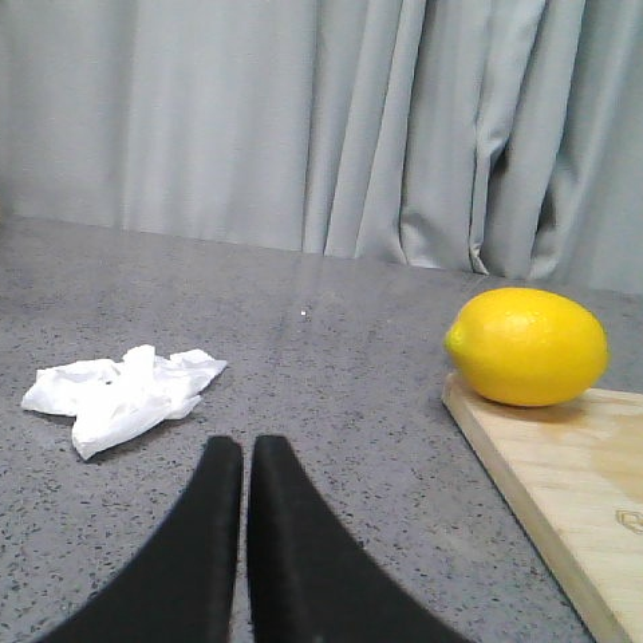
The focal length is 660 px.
Tell me whether the small hexagonal emblem at (642, 525) is above or below the gripper axis in the wrist view, and how far.
0.113 metres down

Tool tip moves 0.16 metres along its heading. Still short of the small hexagonal emblem at (642, 525) afterwards? True or false?
False

For alignment with the small hexagonal emblem at (642, 525), would you move the gripper left or right?
Right

